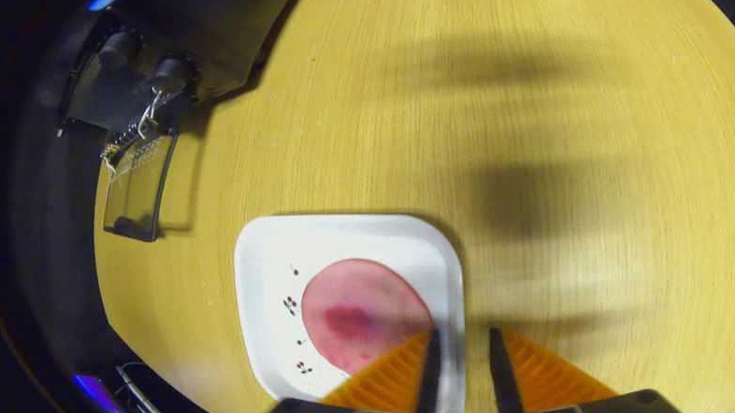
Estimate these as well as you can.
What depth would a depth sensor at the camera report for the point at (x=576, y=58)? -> 12.9 cm
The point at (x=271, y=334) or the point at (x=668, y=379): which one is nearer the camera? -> The point at (x=668, y=379)
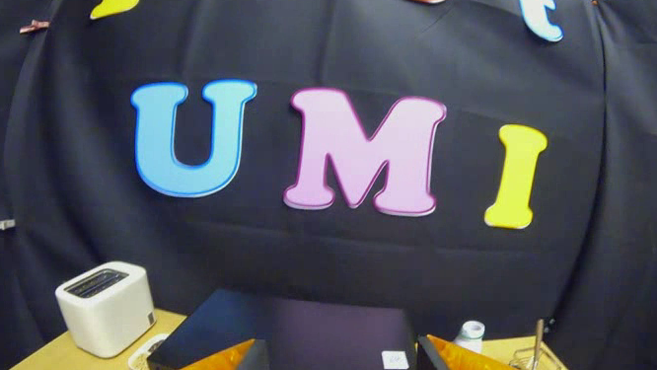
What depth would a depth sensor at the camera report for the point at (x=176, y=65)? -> 76.7 cm
